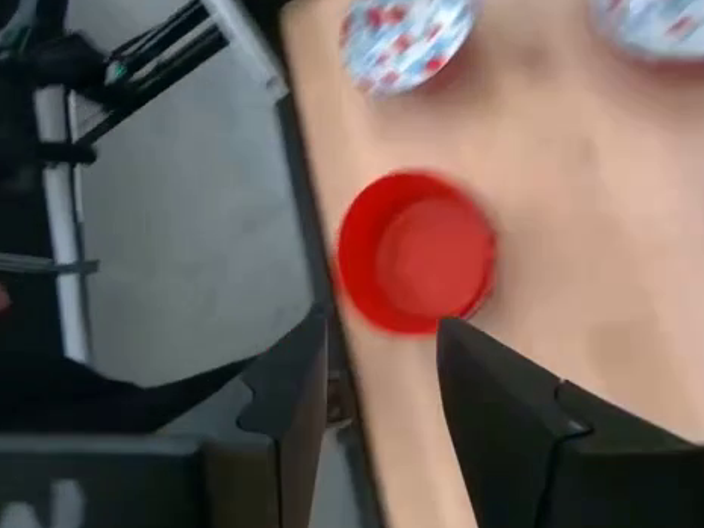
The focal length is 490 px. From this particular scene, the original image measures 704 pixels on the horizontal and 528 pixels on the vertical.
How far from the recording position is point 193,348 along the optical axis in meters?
1.703

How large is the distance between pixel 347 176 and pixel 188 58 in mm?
277

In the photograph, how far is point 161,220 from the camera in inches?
74.90

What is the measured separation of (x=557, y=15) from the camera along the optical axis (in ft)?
1.301

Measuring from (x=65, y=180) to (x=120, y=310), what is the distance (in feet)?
2.636

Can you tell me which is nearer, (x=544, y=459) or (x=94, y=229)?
(x=544, y=459)

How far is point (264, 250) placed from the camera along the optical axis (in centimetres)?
160.8

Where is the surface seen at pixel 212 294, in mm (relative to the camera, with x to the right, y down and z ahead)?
(-484, 105, 1696)

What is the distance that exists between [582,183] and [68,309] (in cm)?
222.7

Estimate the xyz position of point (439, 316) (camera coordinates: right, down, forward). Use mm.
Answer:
(67, 41, 382)

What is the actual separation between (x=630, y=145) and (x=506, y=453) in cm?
35.4

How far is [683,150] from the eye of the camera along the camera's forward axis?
0.342 m

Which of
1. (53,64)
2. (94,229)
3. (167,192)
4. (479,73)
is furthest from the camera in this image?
(94,229)

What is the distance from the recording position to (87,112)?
64.7cm

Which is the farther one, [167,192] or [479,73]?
[167,192]

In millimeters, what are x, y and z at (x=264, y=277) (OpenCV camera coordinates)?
(-285, 44, 1590)

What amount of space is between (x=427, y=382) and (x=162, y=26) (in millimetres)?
539

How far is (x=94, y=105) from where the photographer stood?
24.93 inches

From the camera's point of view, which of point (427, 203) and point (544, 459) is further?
point (427, 203)

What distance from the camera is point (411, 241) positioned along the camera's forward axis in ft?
1.321

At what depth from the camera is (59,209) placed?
223.9 centimetres

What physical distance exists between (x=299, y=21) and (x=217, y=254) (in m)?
1.265

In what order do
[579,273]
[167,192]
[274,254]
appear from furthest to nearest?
1. [167,192]
2. [274,254]
3. [579,273]
